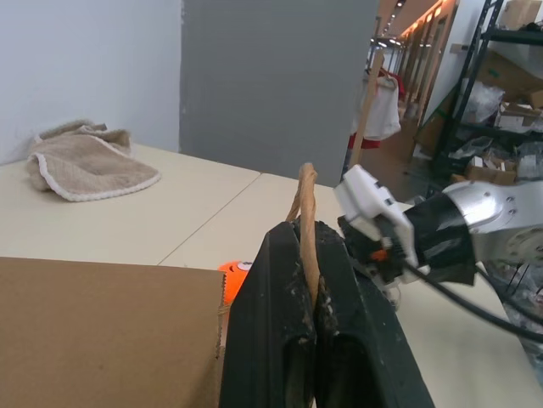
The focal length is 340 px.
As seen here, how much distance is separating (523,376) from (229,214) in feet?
1.221

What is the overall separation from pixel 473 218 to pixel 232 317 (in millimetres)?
247

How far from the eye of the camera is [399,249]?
0.246 m

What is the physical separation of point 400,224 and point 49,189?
0.491 meters

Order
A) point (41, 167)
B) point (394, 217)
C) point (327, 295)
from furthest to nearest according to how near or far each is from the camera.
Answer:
1. point (41, 167)
2. point (394, 217)
3. point (327, 295)

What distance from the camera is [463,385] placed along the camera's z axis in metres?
0.274

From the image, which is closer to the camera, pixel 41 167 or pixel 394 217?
pixel 394 217

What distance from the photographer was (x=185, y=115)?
0.946 m

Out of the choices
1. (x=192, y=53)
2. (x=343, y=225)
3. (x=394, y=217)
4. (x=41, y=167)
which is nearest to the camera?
(x=394, y=217)

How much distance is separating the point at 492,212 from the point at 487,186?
0.026m

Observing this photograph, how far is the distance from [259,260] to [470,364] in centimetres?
31.2

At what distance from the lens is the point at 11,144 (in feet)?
1.809

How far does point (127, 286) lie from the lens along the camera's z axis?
127 mm

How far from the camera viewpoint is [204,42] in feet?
2.837

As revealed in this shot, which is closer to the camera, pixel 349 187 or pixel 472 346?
pixel 349 187

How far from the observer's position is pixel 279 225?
0.080m

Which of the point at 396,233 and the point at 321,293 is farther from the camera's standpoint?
the point at 396,233

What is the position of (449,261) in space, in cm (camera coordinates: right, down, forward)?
(13.9, 4.5, 26.0)

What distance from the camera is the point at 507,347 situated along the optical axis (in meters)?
0.313

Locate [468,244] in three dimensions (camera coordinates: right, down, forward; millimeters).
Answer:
(150, 30, 253)

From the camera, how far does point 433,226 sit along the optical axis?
25.7cm

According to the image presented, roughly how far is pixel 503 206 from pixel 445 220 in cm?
4.5

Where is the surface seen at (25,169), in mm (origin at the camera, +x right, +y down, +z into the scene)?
(-407, -58, 544)
